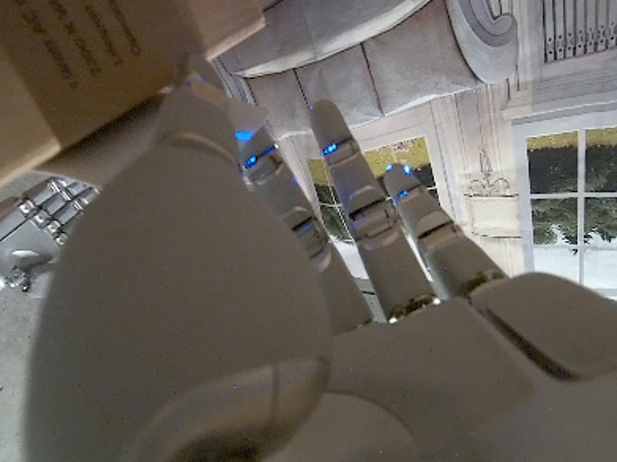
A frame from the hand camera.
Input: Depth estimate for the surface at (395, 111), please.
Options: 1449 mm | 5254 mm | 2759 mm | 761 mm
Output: 761 mm
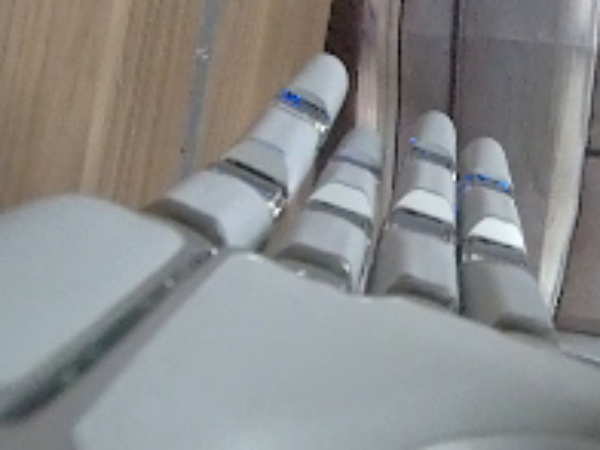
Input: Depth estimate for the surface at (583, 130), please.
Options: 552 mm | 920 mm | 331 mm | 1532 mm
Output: 552 mm
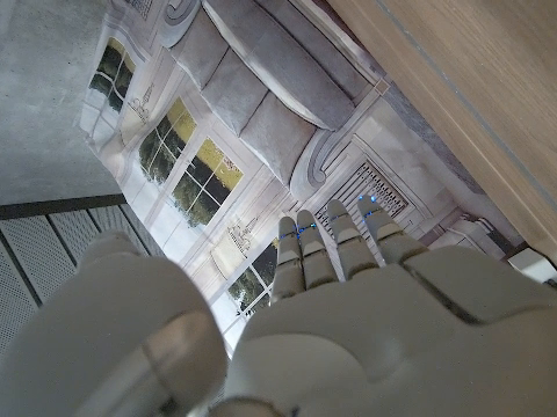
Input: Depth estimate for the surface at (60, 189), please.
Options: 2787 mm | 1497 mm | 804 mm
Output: 1497 mm
